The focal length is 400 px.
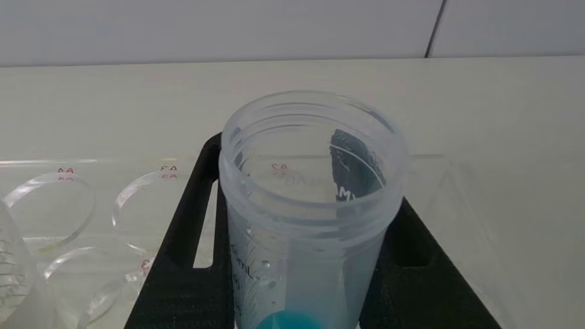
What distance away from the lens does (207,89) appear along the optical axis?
0.950 ft

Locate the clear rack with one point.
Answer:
(62,204)

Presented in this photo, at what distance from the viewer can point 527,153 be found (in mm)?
265

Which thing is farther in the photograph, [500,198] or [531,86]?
[531,86]

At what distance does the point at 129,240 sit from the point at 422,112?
20.7cm

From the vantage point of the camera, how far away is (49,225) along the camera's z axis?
0.661 feet

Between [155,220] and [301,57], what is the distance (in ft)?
0.58

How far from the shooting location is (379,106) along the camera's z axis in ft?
0.94

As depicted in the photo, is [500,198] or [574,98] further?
[574,98]

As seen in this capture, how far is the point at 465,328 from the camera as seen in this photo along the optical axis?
0.225 ft

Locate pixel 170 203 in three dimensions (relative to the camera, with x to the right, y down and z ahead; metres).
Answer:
(-0.067, 0.022, 0.217)

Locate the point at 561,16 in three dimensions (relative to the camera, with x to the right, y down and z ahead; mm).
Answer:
(199, -111, 317)

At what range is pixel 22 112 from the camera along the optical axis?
0.863 feet

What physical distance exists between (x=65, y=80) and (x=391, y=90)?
9.64 inches

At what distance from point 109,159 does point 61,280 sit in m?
0.08

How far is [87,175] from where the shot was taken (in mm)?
227

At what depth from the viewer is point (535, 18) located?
0.32m

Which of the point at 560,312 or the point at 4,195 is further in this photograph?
the point at 4,195
